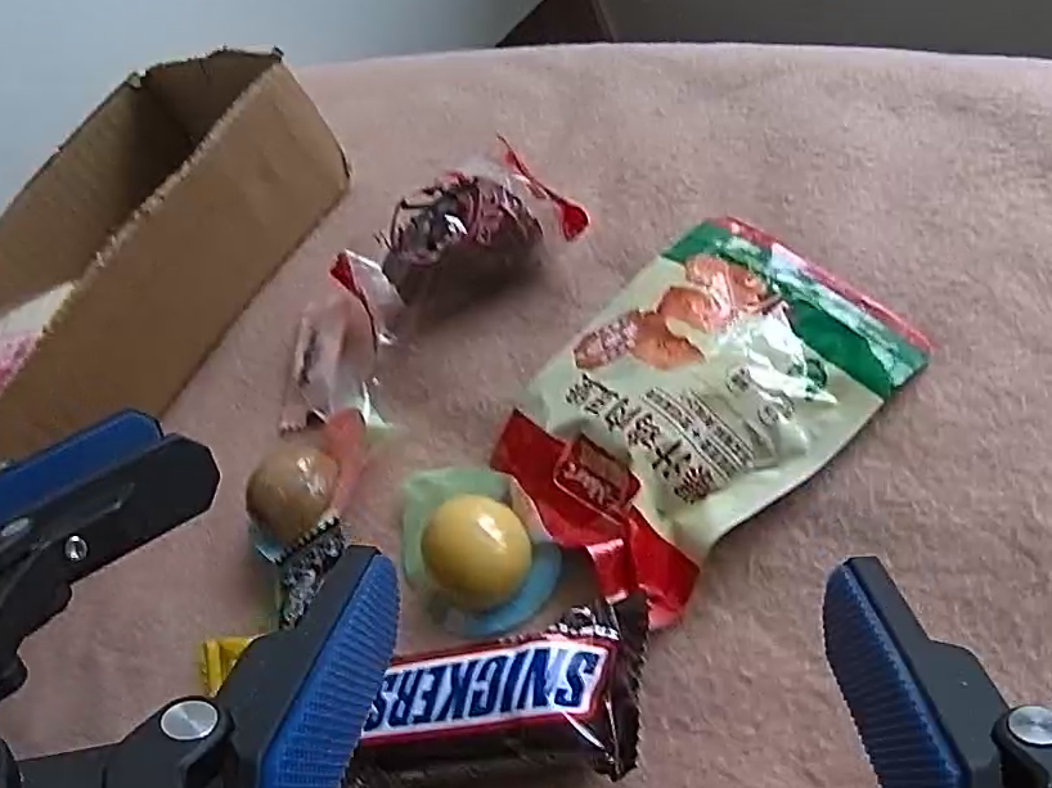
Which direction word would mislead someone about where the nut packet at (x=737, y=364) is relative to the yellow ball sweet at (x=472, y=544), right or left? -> left
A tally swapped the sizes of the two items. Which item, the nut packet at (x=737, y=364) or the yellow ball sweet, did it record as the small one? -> the nut packet
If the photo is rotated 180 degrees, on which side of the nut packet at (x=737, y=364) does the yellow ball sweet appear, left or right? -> right
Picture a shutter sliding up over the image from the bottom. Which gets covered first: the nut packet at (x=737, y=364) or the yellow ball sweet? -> the yellow ball sweet
